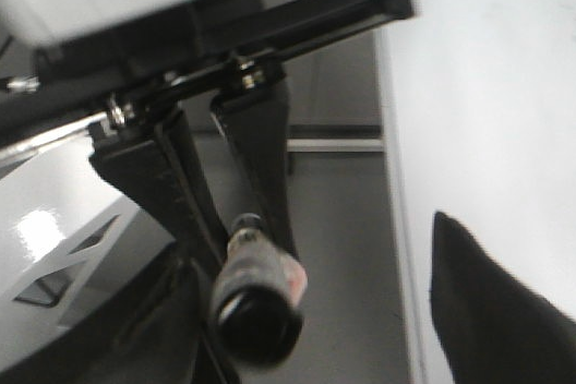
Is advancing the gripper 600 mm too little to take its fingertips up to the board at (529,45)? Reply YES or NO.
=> NO.
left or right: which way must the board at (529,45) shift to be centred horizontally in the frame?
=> Left.
